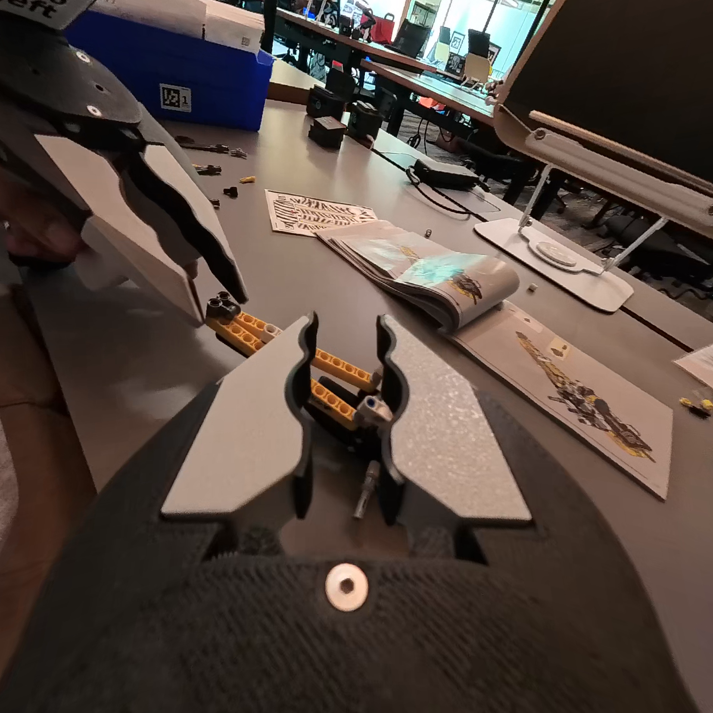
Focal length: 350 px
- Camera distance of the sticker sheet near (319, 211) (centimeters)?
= 42.1
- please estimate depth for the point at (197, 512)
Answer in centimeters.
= 6.4
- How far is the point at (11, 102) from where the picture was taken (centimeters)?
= 14.3
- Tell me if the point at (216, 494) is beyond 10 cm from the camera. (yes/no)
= No.
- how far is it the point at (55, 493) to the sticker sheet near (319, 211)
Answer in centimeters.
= 37.0
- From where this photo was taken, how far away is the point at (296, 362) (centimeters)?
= 10.2
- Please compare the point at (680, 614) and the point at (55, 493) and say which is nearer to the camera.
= point at (55, 493)
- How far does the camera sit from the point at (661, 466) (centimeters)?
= 27.0
